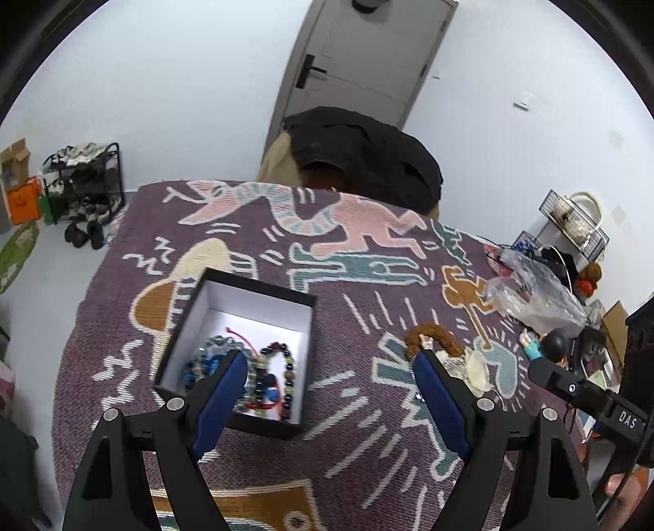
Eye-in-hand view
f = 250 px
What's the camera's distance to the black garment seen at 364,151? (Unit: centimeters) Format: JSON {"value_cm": 58.3}
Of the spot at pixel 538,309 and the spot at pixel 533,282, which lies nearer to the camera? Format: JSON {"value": "spot at pixel 538,309"}
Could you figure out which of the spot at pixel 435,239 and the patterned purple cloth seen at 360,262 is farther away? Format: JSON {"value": "spot at pixel 435,239"}
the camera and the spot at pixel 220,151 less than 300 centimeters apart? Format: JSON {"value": true}
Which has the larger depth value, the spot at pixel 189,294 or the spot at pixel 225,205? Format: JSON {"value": "spot at pixel 225,205"}
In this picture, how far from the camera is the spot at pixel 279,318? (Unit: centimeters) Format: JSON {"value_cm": 23.7}
